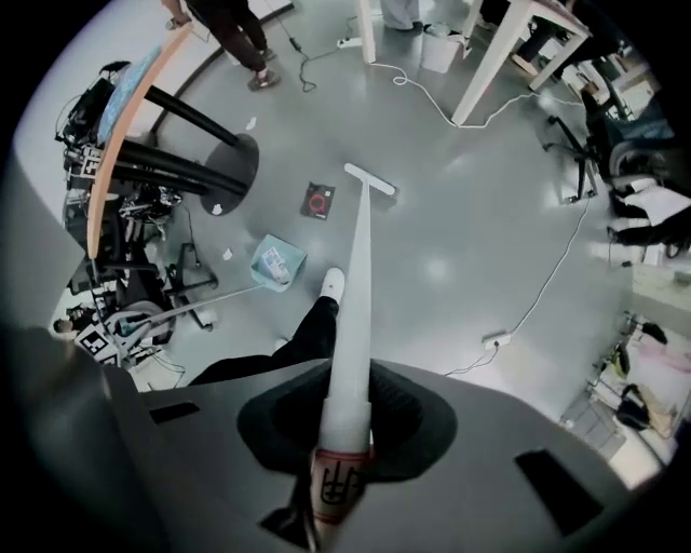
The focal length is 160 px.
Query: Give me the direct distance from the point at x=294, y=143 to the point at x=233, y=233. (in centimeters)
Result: 64.9
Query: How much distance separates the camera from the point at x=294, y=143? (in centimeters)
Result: 74.0
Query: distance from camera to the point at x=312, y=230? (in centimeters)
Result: 80.9
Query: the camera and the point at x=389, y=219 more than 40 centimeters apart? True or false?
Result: True.
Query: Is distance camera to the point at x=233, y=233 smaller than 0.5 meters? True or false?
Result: False.
